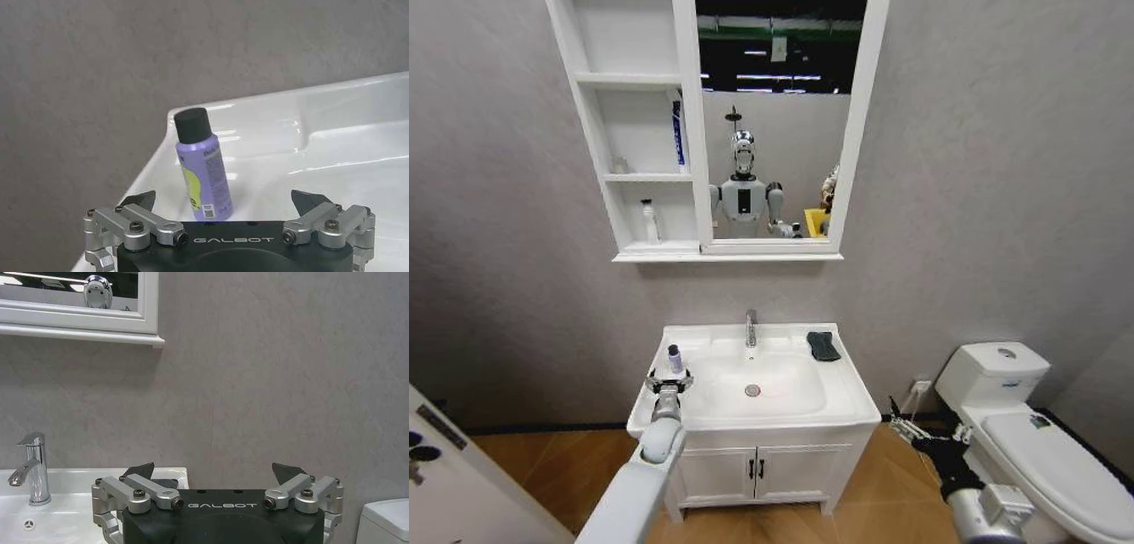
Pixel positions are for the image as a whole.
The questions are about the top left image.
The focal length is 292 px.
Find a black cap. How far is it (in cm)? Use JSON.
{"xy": [193, 126], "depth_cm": 26.8}
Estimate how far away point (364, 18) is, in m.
0.40
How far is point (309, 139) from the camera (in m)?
0.42
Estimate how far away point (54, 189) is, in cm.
62.4
